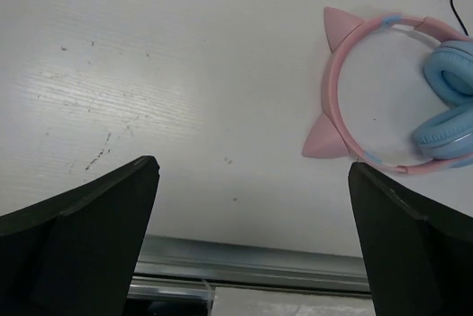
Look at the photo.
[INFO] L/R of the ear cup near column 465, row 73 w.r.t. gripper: right
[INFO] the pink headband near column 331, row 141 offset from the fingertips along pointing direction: 15.6 cm
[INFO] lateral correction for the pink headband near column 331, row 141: right
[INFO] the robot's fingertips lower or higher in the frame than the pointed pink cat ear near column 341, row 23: lower
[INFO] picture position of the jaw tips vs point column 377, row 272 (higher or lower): higher
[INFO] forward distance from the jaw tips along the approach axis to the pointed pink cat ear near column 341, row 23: 26.9 cm
